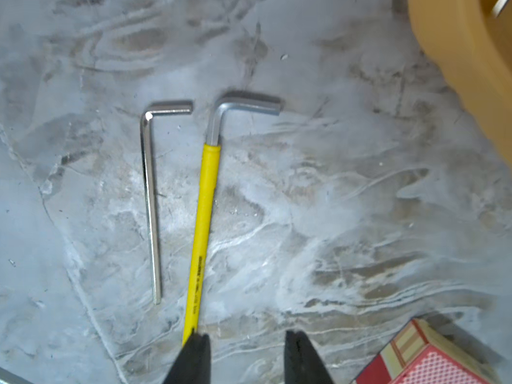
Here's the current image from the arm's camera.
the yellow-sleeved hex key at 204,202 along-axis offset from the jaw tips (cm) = 9
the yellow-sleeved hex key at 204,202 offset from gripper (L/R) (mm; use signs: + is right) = -26
